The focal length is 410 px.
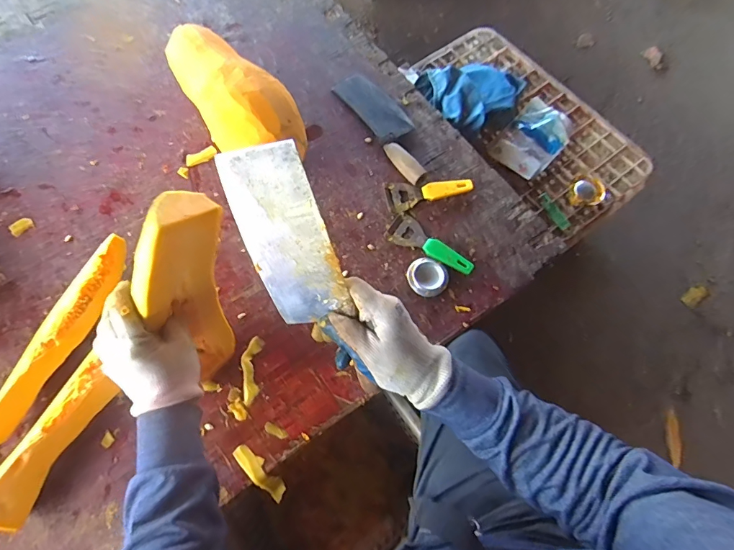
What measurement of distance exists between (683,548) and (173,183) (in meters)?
0.74

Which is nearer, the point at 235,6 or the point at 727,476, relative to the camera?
the point at 235,6

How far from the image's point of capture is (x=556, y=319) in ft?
3.17

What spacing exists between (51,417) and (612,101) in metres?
1.39

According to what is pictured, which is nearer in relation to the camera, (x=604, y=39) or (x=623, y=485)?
(x=623, y=485)

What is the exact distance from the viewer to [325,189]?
701 mm

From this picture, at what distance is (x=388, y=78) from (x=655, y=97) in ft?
2.43

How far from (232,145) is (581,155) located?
0.65 m

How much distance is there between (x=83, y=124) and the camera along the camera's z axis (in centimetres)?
68.9

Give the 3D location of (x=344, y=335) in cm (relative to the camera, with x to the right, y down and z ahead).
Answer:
(-2.2, 5.7, 38.4)

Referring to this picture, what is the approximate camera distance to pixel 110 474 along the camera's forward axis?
0.54 m

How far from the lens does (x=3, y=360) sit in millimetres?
565

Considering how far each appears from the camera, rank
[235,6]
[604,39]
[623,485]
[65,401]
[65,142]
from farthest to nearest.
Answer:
[604,39], [235,6], [65,142], [65,401], [623,485]

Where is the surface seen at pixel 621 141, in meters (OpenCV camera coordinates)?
(0.460, -0.245, 0.812)

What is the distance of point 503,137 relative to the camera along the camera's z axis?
82.2cm

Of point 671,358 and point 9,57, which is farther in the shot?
point 671,358

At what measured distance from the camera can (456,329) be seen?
640 mm

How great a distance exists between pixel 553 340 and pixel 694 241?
1.234ft

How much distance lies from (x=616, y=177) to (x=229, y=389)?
76.7 cm

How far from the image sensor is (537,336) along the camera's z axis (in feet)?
3.20

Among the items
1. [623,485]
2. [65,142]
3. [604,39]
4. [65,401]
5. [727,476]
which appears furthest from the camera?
[604,39]

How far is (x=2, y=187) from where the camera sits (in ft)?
2.10

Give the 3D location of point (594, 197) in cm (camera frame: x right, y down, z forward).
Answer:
(39.8, -13.7, 78.1)
